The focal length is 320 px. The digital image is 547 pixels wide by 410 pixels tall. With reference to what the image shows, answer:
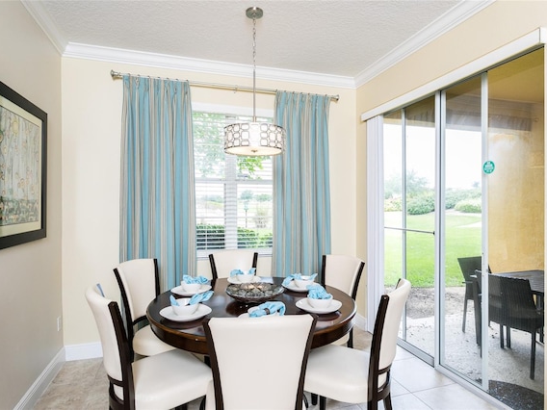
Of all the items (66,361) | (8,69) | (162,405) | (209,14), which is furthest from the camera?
(66,361)

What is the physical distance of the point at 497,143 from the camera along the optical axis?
2.28 metres

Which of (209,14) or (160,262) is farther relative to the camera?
(160,262)

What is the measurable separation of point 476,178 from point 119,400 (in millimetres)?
2684

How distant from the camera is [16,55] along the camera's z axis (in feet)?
6.94

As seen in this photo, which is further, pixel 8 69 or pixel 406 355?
pixel 406 355

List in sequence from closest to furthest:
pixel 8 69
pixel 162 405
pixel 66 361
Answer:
pixel 162 405 < pixel 8 69 < pixel 66 361

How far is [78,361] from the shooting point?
2.92 m

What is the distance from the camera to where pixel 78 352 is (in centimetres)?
295

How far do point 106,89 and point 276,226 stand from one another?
210cm

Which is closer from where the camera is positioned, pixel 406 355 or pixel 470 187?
pixel 470 187

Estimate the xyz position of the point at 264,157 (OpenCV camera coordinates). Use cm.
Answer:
(-10, -52, 354)

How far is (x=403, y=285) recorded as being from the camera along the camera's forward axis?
181 cm

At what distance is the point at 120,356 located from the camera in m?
1.53

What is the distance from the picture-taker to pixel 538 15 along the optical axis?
1883mm

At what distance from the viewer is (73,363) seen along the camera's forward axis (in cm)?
288

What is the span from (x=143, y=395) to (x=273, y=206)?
7.11 feet

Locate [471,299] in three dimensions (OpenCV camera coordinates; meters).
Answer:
(1.52, 0.73, 2.49)

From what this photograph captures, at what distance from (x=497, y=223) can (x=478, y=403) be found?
49.8 inches

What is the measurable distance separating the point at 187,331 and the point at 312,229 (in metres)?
2.14

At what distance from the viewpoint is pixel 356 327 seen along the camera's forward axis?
3.71 m

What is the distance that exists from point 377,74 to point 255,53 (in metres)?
1.30

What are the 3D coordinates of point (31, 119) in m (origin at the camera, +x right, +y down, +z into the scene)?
(-1.70, -0.60, 2.26)
